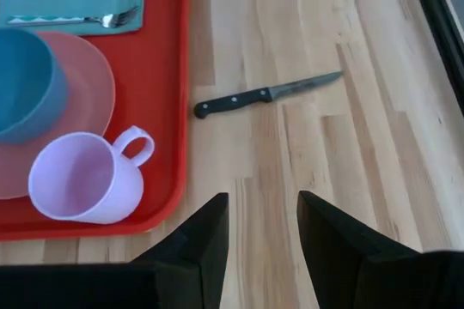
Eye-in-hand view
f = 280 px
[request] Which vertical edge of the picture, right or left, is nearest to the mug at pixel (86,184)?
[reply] left
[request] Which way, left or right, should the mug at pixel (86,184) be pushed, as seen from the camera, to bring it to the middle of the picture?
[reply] right
